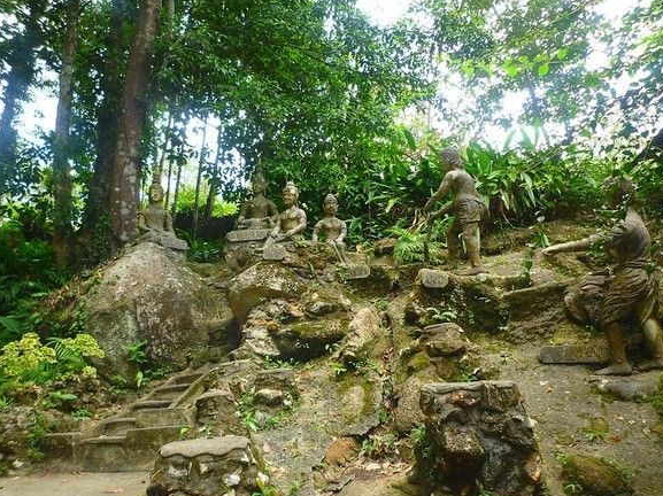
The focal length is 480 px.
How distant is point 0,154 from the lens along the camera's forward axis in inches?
416

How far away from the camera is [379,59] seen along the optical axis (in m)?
10.7

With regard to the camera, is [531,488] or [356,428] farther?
[356,428]

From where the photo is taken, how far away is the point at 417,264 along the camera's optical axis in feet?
22.5

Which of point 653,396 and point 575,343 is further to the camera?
point 575,343

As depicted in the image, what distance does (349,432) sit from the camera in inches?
177

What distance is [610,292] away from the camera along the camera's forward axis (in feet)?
14.5

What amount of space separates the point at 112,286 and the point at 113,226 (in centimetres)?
226

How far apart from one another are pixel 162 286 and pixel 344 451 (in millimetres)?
4710

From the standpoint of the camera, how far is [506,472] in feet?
10.7

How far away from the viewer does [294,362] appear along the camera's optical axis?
5.82m

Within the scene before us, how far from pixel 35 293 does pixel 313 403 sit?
7.24 m

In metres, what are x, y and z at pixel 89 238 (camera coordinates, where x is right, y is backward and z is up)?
(-5.67, -11.26, 0.23)

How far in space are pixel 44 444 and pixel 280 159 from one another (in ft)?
21.6

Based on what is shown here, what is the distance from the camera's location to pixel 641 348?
453cm

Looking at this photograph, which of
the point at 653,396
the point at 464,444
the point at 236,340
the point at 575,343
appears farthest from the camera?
the point at 236,340

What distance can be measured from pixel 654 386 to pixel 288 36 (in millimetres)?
9469

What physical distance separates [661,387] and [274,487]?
10.6 feet

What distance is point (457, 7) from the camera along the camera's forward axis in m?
11.0

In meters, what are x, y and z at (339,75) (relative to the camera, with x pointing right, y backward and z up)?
(0.18, -10.92, 3.93)

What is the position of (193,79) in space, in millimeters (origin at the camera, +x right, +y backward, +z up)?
(-2964, -10347, 3619)

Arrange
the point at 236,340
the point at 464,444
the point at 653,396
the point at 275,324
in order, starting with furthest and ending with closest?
the point at 236,340, the point at 275,324, the point at 653,396, the point at 464,444

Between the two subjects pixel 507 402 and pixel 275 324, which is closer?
pixel 507 402
